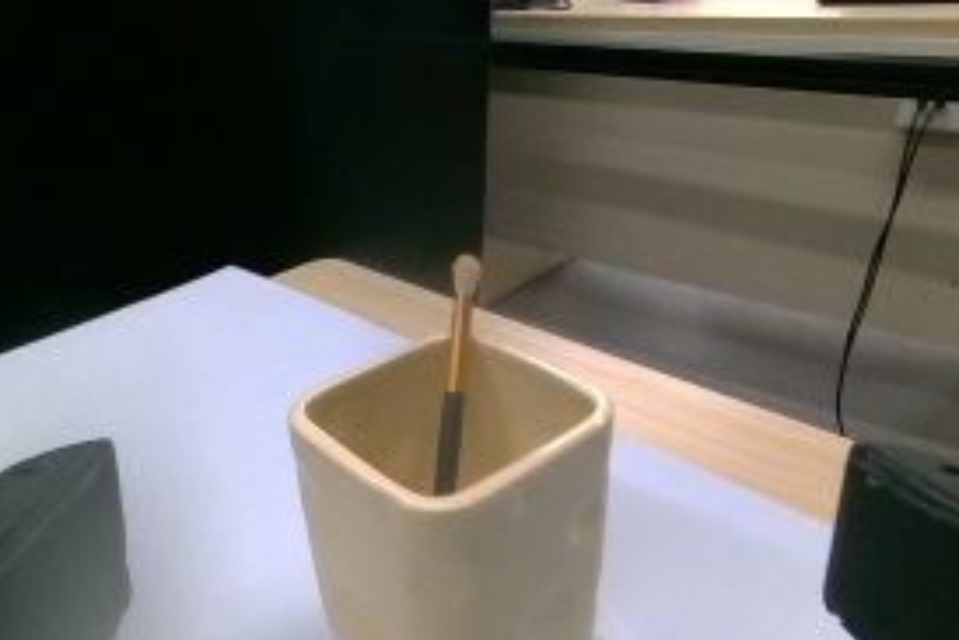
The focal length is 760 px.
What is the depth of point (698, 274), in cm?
150.4
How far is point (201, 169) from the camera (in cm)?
92.7
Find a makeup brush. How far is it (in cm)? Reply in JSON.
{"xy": [463, 271], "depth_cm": 26.8}
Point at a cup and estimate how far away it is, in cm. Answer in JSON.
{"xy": [456, 575], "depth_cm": 21.2}
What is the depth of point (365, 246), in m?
1.190
